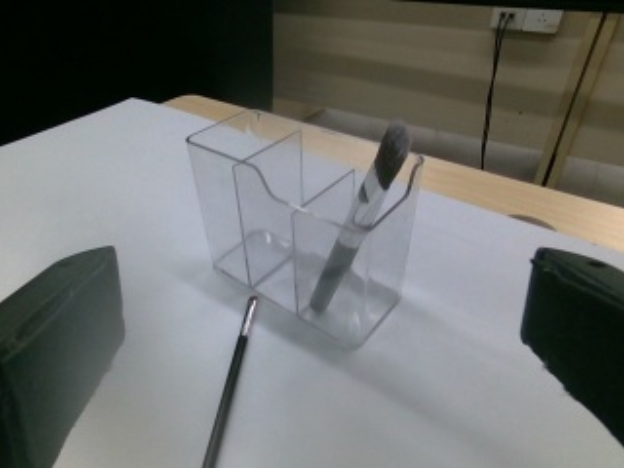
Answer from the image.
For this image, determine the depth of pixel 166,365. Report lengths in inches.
Estimated at 9.4 inches.
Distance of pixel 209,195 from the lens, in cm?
The depth is 26.2 centimetres.
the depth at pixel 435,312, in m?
Roughly 0.270 metres.
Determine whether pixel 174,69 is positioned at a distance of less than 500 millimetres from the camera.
No
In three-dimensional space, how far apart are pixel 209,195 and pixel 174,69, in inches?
35.9 inches or so.
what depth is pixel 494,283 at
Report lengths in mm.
Depth: 291 millimetres.
